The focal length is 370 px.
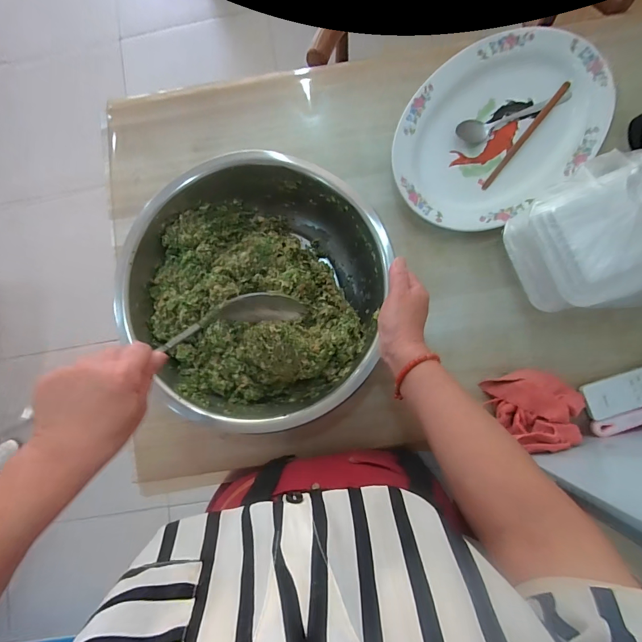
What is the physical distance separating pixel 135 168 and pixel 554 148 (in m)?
0.65

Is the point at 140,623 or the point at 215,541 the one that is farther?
the point at 215,541

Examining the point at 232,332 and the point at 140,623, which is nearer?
the point at 140,623

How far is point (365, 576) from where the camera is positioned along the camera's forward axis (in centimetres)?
21.2

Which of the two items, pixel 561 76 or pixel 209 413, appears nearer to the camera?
pixel 209 413

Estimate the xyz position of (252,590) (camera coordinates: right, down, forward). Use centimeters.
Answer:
(-4.0, 15.8, 21.7)

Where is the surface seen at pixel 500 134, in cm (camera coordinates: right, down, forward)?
(27.4, -28.4, 56.4)

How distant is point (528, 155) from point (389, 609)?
60.1 centimetres

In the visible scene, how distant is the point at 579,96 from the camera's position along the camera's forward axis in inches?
21.60

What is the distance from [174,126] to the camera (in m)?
0.60

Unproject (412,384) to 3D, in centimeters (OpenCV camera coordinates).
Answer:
(9.5, 6.6, 38.6)

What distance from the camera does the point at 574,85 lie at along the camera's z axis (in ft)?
1.82

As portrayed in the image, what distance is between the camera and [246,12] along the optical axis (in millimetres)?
1490

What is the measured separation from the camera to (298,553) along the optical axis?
0.717 ft

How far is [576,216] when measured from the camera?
1.362 ft

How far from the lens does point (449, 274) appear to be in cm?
55.8

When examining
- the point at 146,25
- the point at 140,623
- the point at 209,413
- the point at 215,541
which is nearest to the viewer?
the point at 140,623

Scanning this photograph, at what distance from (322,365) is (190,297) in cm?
19.9

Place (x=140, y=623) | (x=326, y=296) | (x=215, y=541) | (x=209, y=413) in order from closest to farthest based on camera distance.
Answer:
(x=140, y=623), (x=215, y=541), (x=209, y=413), (x=326, y=296)

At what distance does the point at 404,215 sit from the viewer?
0.57 m

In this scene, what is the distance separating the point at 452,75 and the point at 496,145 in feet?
0.40

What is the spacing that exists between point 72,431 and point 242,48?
179.1 cm

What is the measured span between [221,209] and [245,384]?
25.7 cm
